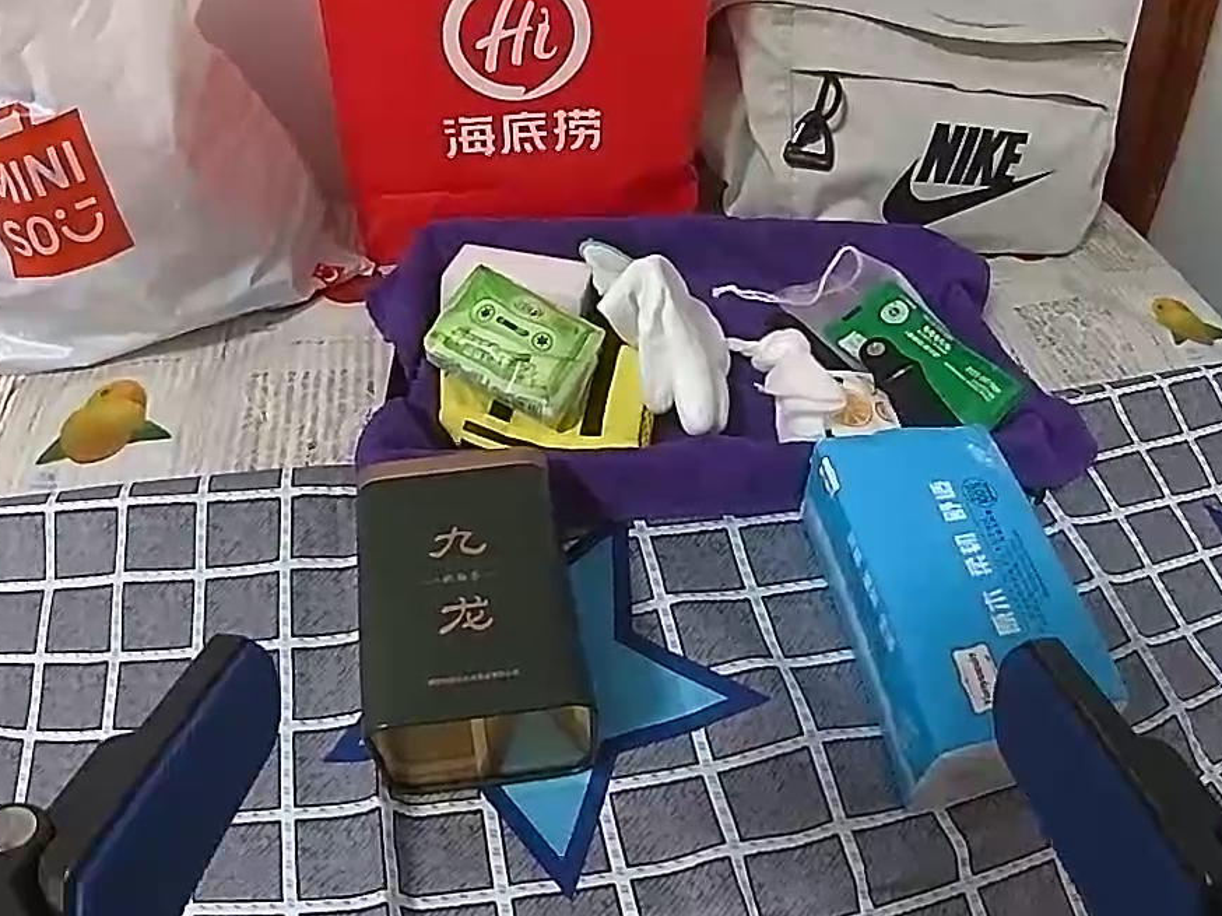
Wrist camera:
### After a left-right mirror of this image, would the grey Nike bag at column 972, row 132 sit in the left or right half?
A. right
B. left
B. left

### If you counted objects on each side of the photo's vertical midline, which side's count, right or left, would include the grey Nike bag at column 972, row 132?
A. right
B. left
A. right

